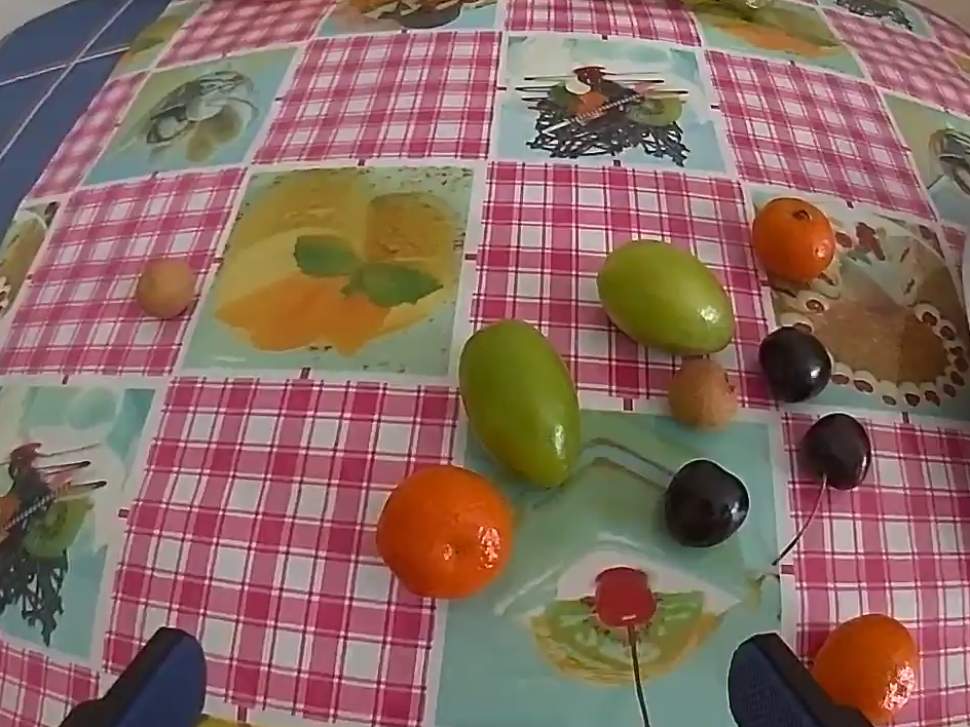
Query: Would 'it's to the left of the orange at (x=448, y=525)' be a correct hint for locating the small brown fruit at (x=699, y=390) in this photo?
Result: no
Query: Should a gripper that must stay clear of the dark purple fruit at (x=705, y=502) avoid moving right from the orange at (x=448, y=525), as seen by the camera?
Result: yes
